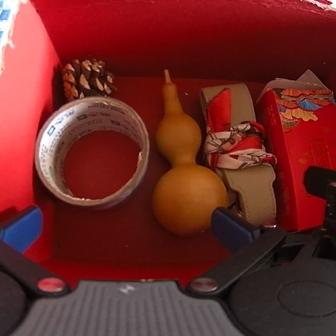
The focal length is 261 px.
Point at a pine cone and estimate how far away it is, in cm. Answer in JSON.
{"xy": [88, 81], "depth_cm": 21.7}
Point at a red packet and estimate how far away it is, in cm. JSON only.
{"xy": [306, 151], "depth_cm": 19.2}
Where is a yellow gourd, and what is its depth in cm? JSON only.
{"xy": [182, 165], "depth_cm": 19.6}
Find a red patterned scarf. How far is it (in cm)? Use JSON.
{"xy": [236, 143], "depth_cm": 20.6}
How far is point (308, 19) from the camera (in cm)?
15.7
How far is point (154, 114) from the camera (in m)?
0.252
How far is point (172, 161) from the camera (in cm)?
21.2
